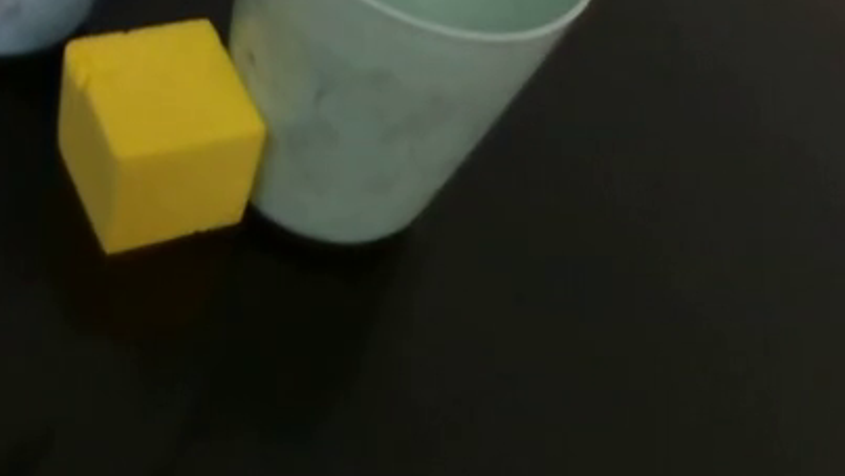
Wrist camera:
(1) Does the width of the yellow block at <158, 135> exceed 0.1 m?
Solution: no
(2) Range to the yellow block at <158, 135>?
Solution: about 29.1 cm
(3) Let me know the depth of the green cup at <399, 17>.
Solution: about 26.0 cm
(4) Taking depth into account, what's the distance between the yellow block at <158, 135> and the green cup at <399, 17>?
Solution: about 6.5 cm
